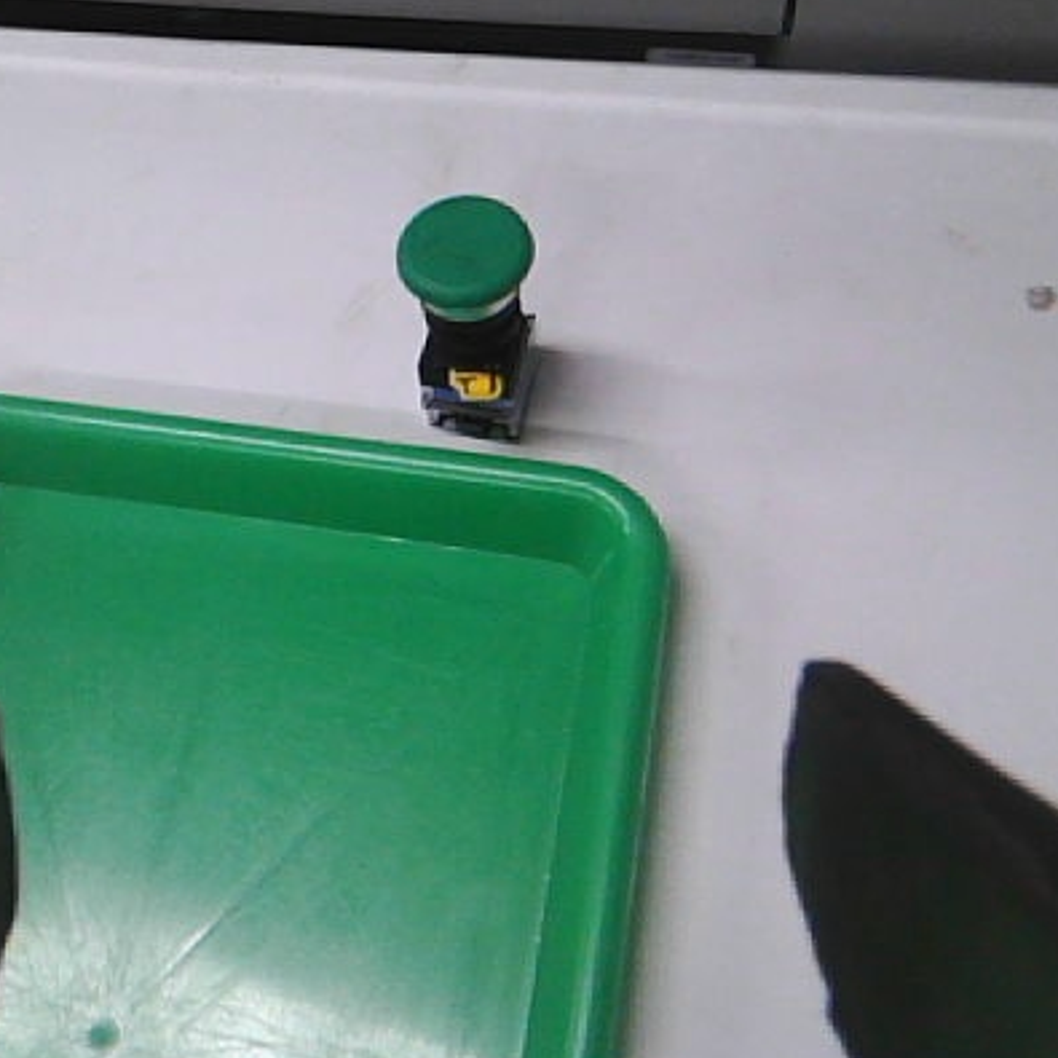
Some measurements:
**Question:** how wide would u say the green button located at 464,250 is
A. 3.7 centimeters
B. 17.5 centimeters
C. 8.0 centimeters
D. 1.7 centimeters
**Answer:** A

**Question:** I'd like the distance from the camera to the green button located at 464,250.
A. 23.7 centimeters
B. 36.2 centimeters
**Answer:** B

